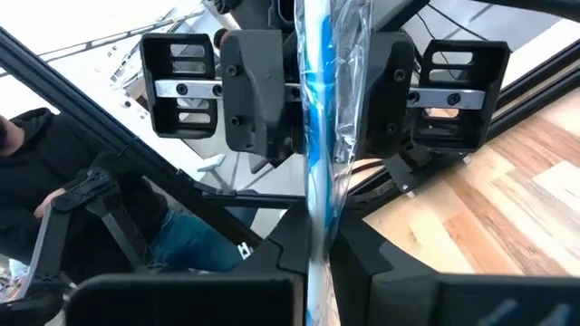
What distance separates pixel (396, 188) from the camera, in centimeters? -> That's 53.1 cm.
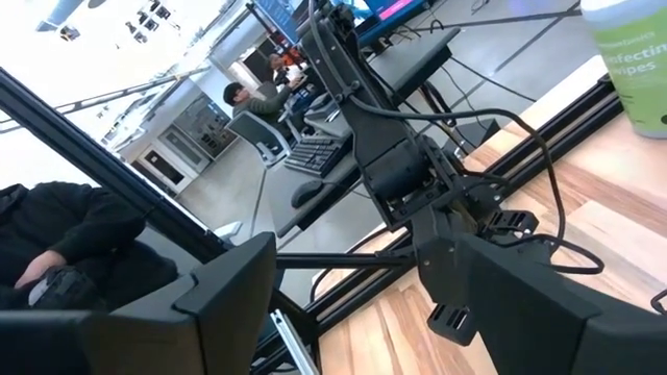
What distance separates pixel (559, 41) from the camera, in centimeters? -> That's 245.6 cm.
